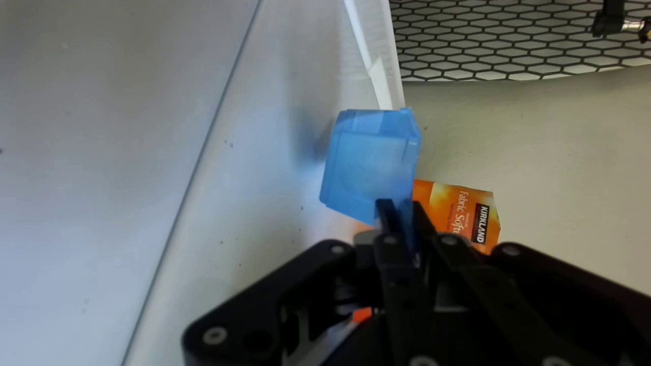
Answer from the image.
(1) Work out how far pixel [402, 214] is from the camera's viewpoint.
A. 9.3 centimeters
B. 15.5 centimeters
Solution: B. 15.5 centimeters
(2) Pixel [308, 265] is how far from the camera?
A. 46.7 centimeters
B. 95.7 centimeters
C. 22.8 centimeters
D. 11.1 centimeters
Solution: D. 11.1 centimeters
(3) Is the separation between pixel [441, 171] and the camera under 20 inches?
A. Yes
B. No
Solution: B. No
